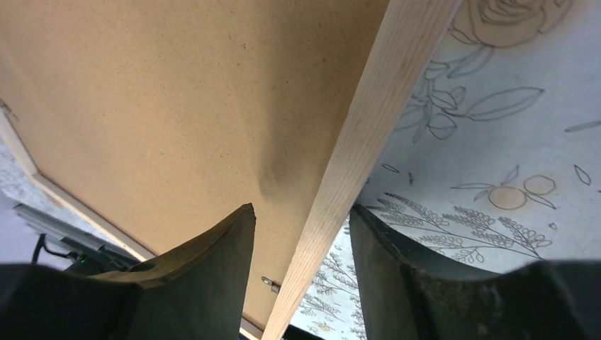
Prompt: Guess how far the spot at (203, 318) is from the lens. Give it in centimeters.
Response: The camera is separated from the spot at (203, 318) by 7.4 cm.

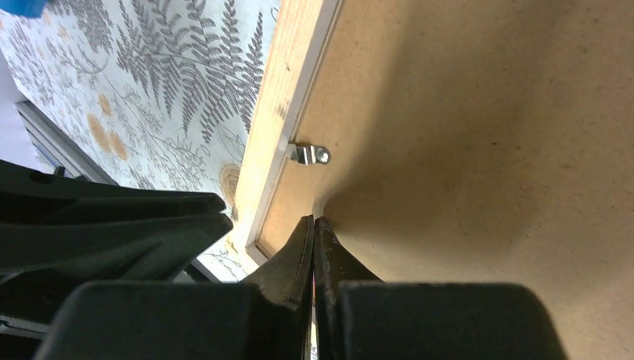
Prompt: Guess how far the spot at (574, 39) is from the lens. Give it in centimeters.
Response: The camera is separated from the spot at (574, 39) by 7.4 cm.

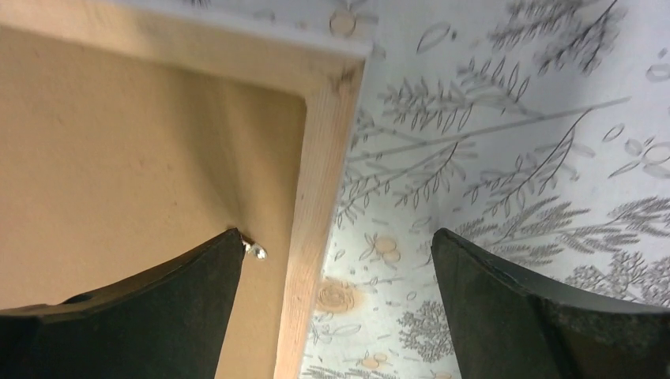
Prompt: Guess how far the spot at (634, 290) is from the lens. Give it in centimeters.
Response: The camera is separated from the spot at (634, 290) by 15.1 cm.

